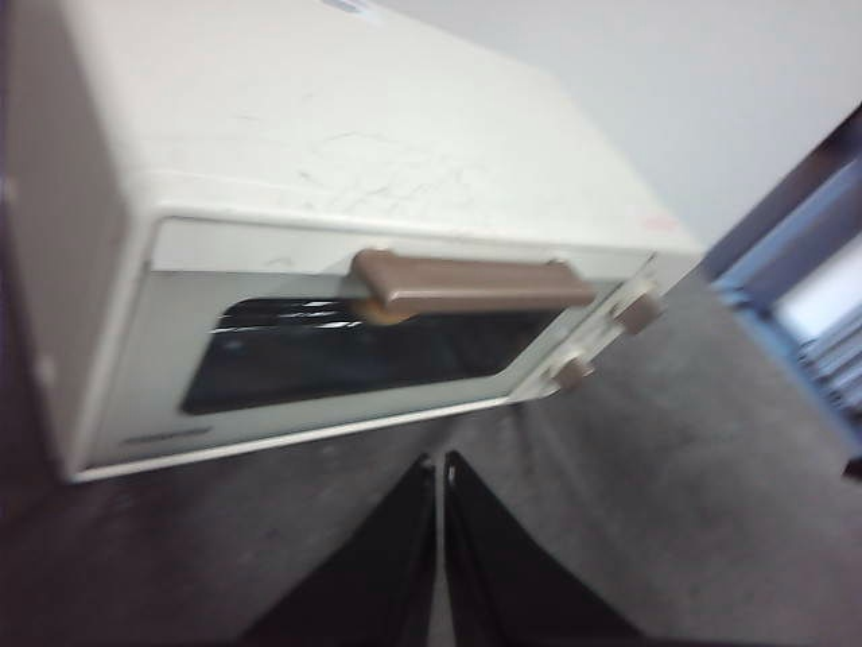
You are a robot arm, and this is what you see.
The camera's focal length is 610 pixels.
Operator: how far the handle at (408, 286) from gripper fingers
Say it as you would aloud.
Robot: eleven centimetres
